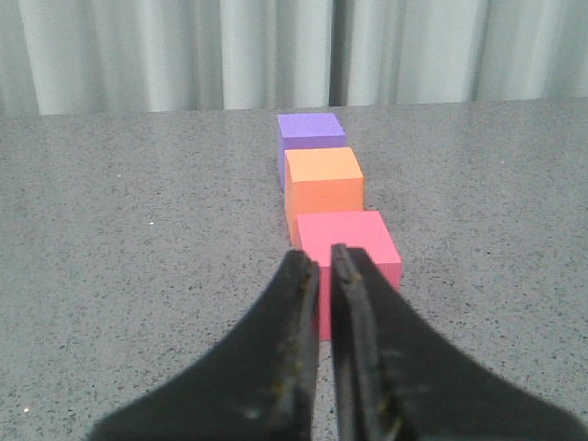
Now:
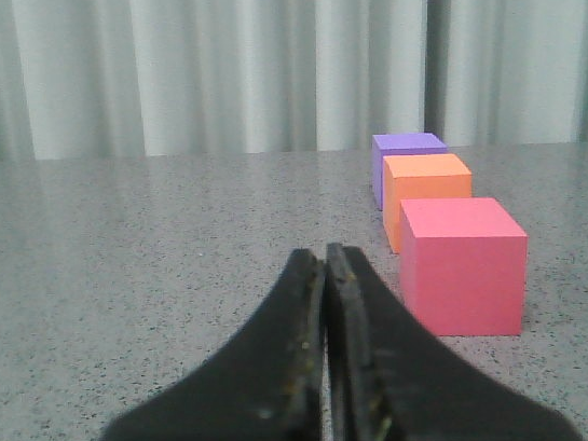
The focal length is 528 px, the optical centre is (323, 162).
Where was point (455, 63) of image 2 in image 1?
[360, 25]
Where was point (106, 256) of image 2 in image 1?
[7, 256]
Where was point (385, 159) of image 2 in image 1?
[287, 153]
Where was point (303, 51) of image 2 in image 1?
[207, 6]
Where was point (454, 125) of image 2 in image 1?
[358, 84]
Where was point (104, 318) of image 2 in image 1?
[12, 337]
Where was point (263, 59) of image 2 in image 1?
[164, 16]
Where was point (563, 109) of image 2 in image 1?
[457, 72]
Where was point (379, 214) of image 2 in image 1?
[281, 196]
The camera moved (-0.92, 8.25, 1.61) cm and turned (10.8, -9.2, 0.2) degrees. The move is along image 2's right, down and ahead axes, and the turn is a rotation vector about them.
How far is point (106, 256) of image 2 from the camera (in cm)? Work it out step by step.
In image 1: (7, 256)
Lens distortion: small
With the camera's turn undone = (7, 256) rotated by (-10.8, 9.2, -0.2) degrees = (101, 353)
Shift in y = 353 - 256 = 97 px
Pixels from centre = 353 - 162 = 191 px
Depth = (focal length × move down - pixels from centre × move ahead) / shift = (528 × 8.25 - 191 × 1.61) / 97 = (4356 - 307.51) / 97 = 4048.49 / 97 = 41.7 cm
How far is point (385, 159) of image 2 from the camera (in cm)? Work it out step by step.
In image 1: (287, 153)
Lens distortion: small
With the camera's turn undone = (287, 153) rotated by (-10.8, 9.2, -0.2) degrees = (372, 254)
Shift in y = 254 - 159 = 95 px
Pixels from centre = 254 - 162 = 92 px
Depth = (focal length × move down - pixels from centre × move ahead) / shift = (528 × 8.25 - 92 × 1.61) / 95 = (4356 - 148.12) / 95 = 4207.88 / 95 = 44.3 cm
